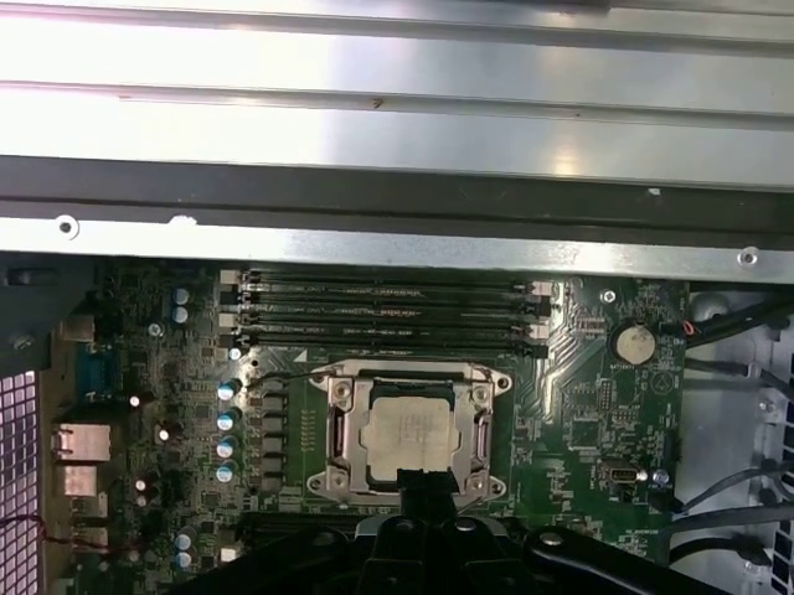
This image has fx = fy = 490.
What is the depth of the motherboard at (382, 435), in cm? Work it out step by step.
True size ≈ 30.4 cm
Opposite edges: (59, 424), (676, 446)
Apparent size = √((676 - 59)² + (446 - 424)²) = 617 px
Depth = focal length × true size / apparent size = 490 × 30.4 / 617 = 24.1 cm
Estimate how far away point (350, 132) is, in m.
0.266
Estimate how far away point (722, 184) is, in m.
0.273
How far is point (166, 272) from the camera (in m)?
0.247
